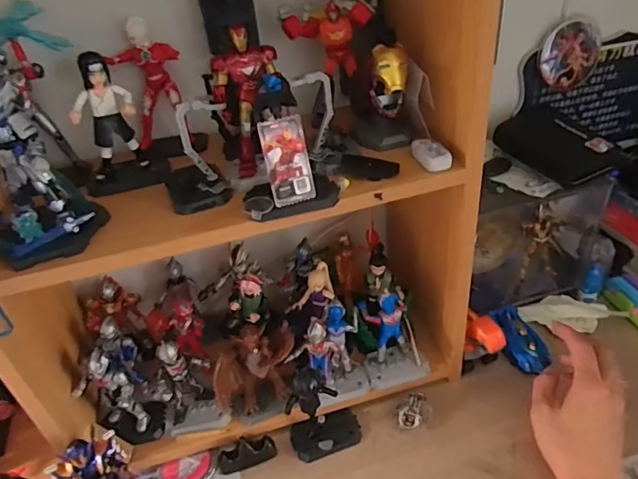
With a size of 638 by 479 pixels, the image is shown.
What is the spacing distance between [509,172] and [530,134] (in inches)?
2.41

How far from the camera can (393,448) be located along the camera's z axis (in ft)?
1.564

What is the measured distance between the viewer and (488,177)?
52.6 cm

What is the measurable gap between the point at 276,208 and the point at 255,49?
0.115 m

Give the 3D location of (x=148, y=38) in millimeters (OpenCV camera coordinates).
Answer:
(-144, -169, 415)

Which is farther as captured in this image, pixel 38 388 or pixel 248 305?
pixel 248 305

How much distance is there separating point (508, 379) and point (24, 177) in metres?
0.481

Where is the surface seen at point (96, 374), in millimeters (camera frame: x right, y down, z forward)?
(-197, 119, 437)

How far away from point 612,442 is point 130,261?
40.5 centimetres

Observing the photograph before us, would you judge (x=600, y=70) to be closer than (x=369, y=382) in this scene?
No

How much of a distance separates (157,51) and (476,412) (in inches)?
17.63

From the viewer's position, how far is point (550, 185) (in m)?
0.494

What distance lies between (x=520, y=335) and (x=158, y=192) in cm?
40.0

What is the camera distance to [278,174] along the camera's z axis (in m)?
0.341

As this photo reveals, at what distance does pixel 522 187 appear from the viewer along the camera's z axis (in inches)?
19.59

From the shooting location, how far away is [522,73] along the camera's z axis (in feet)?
1.773

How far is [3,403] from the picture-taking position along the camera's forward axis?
52.2 cm

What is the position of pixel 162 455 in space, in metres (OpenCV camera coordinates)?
(-0.150, 0.208, 0.475)

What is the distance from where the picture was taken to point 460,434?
1.573ft

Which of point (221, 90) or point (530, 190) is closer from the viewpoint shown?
point (221, 90)

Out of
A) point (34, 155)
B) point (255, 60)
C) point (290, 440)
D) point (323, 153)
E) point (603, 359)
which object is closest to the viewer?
point (34, 155)

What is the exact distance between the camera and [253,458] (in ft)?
1.544

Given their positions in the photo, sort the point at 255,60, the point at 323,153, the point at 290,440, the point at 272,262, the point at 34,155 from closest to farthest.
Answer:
the point at 34,155
the point at 255,60
the point at 323,153
the point at 290,440
the point at 272,262
